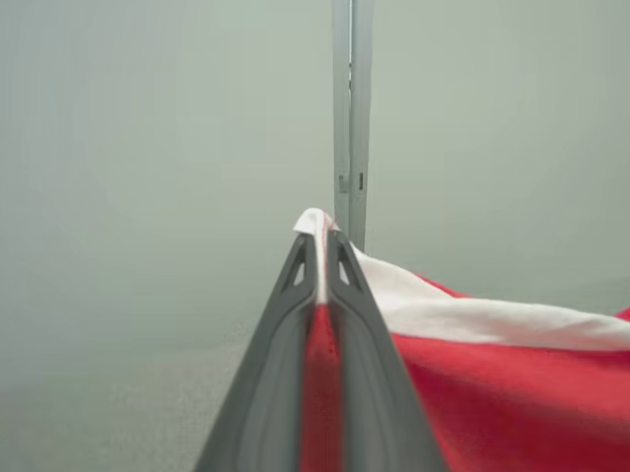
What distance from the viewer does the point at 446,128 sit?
69.5 centimetres

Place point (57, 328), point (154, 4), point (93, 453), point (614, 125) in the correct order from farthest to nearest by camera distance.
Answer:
point (614, 125) → point (57, 328) → point (154, 4) → point (93, 453)

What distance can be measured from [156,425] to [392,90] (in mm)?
639

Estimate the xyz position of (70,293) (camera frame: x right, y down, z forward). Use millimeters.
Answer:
(-464, 109, 636)

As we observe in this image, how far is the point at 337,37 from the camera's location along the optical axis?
1.895 ft

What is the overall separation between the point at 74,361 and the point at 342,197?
0.646 m

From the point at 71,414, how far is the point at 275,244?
1.399 feet

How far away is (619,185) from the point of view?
84.5 centimetres

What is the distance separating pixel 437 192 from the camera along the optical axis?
2.440 feet

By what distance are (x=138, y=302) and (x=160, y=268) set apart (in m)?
0.085

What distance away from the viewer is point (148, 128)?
563 millimetres

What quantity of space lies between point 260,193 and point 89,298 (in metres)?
0.390

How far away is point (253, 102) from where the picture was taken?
1.926 ft

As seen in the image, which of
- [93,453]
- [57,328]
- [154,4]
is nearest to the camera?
[93,453]

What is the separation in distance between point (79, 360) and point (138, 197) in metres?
0.372

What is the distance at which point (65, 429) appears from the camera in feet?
1.047

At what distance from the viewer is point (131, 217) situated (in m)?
0.611

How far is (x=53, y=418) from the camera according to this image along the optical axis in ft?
1.093

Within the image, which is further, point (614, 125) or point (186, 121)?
point (614, 125)

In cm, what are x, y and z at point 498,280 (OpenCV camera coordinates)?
(46.5, 11.2, 86.2)

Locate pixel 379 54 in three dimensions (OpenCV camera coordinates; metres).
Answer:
(0.122, -0.338, 0.615)

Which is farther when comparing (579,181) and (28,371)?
(579,181)

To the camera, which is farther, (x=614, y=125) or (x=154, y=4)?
(x=614, y=125)
